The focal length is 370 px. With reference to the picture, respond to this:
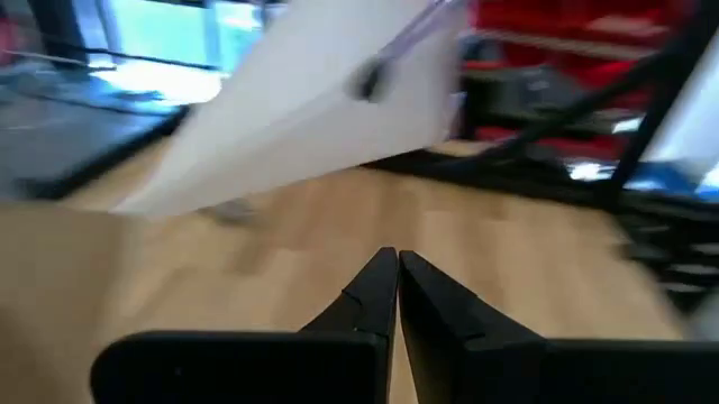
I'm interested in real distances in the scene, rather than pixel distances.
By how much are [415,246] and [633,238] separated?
32.1 centimetres

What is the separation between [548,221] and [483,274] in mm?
174

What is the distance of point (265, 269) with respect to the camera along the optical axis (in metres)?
0.395

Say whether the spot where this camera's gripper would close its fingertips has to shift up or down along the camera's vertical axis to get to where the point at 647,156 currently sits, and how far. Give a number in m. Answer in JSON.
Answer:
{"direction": "up", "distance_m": 0.091}

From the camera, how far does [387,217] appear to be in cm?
49.7

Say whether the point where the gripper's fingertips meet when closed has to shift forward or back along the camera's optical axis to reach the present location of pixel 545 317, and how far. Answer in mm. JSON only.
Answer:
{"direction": "forward", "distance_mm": 268}

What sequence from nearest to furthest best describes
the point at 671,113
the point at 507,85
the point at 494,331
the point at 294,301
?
the point at 494,331, the point at 294,301, the point at 671,113, the point at 507,85

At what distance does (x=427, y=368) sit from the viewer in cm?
7.4

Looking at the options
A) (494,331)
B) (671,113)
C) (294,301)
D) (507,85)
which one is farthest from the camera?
(507,85)

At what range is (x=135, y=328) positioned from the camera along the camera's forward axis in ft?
1.057

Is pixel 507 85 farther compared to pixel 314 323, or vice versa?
pixel 507 85

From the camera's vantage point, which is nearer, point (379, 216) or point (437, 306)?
point (437, 306)

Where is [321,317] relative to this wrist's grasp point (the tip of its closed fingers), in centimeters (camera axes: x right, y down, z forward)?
(-1.7, 0.1, -4.4)

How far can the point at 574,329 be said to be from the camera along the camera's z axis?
0.367m

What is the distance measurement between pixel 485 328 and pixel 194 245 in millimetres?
416

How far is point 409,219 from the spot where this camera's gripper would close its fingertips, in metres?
0.391

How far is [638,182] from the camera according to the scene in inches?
21.24

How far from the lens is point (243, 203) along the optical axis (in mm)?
492

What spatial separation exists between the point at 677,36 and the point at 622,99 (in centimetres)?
8.7

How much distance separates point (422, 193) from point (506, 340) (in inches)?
19.87

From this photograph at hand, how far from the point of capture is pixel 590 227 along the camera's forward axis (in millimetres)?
524

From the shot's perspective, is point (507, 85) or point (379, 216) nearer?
point (379, 216)

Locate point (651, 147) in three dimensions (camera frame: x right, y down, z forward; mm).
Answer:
(412, -83, 513)

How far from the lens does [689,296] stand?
605 millimetres

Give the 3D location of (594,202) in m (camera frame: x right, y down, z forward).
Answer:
(0.364, -0.005, 0.565)

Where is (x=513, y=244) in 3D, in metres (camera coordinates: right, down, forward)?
(0.198, 0.050, 0.473)

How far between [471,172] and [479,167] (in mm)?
14
